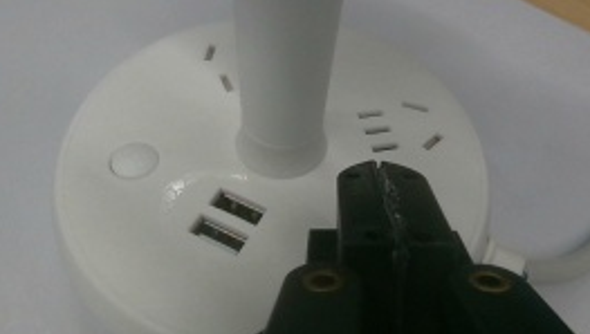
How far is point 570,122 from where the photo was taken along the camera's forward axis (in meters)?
0.19

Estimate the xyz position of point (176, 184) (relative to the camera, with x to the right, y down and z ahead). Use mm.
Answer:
(-29, 5, 124)

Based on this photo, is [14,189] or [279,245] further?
[14,189]

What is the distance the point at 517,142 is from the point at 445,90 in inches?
1.90

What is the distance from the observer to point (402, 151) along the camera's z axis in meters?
0.14

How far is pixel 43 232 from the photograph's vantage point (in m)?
0.15

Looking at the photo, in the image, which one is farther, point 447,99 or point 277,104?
point 447,99

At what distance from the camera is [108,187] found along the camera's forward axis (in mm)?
123

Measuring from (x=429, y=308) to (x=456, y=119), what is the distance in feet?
0.27

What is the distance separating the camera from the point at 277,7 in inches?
3.59

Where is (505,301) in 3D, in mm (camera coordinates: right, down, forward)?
(29, 19, 66)

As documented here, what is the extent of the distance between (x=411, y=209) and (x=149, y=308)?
0.196 ft

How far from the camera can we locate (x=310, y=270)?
0.08 meters

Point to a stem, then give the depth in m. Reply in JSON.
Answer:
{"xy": [290, 21], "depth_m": 0.093}

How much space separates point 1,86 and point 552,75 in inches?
8.63

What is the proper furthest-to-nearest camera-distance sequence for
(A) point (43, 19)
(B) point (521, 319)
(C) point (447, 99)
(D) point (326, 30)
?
1. (A) point (43, 19)
2. (C) point (447, 99)
3. (D) point (326, 30)
4. (B) point (521, 319)

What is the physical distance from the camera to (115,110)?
0.14m

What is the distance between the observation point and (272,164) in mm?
124

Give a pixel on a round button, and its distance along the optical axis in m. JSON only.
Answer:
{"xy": [133, 158], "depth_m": 0.129}
